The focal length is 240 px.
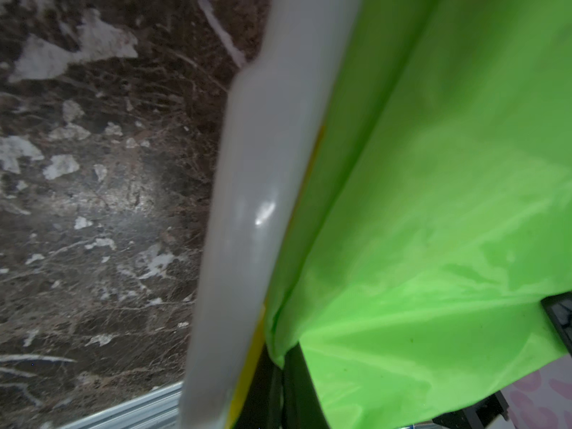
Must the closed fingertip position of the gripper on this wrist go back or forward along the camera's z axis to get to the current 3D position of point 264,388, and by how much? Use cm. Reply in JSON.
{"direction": "back", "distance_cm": 2.9}

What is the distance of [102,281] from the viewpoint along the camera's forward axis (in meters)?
0.151

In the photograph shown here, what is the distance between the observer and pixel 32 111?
0.100 m

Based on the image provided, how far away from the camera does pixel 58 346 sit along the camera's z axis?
0.159m

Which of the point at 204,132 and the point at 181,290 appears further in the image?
the point at 181,290

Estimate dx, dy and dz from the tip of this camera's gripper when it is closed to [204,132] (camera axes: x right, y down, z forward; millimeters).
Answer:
(-45, -94, 40)

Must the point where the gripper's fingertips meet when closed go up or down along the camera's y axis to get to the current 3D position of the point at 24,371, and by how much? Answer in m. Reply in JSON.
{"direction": "down", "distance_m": 0.048}

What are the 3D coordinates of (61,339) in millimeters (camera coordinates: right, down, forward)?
(-149, 78, 157)

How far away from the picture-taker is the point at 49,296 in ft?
0.460

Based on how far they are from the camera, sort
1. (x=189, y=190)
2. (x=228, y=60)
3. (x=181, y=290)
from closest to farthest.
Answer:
(x=228, y=60) → (x=189, y=190) → (x=181, y=290)

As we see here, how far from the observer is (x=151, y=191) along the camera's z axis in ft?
0.452

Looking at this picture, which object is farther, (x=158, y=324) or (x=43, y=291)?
(x=158, y=324)

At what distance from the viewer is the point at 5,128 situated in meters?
0.098

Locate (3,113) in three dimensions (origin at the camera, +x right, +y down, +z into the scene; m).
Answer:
(-0.116, -0.039, 0.096)

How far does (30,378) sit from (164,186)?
16.1cm

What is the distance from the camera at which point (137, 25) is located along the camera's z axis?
0.102m

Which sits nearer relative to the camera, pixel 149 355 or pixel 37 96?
pixel 37 96

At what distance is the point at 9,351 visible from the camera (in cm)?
14.5

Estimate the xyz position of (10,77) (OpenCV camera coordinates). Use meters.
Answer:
(-0.109, -0.051, 0.092)

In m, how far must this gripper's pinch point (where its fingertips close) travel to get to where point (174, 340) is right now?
0.155

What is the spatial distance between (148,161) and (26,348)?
141 millimetres

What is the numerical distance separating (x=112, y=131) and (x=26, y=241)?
7.1 cm

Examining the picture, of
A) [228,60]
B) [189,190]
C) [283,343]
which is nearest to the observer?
[283,343]

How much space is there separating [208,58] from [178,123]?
34 millimetres

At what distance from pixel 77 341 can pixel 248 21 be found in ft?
0.715

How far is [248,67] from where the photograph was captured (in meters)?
0.129
